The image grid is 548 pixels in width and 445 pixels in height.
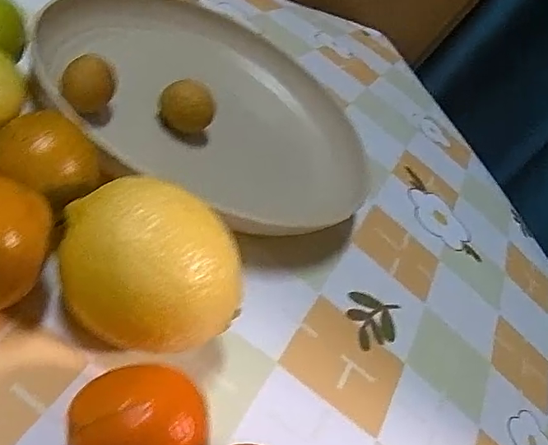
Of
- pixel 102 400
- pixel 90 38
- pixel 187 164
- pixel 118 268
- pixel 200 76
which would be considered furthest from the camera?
pixel 200 76

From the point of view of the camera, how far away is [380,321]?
0.310 metres

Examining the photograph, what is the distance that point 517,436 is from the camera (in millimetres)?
316

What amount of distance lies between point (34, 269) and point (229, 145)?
0.165 metres

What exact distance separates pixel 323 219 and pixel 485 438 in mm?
142

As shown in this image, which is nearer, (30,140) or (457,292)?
(30,140)

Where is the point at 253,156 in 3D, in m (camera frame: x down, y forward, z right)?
(-0.036, 0.335, -0.011)

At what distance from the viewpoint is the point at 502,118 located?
70.9 cm

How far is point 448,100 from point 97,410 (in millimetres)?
669

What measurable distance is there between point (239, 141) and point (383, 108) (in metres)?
0.214

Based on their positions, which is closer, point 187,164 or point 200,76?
point 187,164

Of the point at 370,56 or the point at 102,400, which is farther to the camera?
the point at 370,56

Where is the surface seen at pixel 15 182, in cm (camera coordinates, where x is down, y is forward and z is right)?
(-1.7, 20.1, -8.8)

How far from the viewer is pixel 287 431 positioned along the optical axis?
22.9 cm

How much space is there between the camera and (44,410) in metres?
0.180

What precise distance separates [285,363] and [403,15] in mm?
575

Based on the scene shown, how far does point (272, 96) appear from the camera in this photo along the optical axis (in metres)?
0.388

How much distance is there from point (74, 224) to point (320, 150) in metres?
0.207

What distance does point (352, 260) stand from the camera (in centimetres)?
33.3

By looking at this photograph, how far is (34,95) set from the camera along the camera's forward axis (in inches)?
10.43

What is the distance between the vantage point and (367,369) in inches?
10.99

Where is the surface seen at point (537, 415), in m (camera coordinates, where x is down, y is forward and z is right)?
(0.111, 0.343, 0.165)

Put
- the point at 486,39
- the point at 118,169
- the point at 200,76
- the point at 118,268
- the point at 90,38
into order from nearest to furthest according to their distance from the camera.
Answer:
the point at 118,268 < the point at 118,169 < the point at 90,38 < the point at 200,76 < the point at 486,39
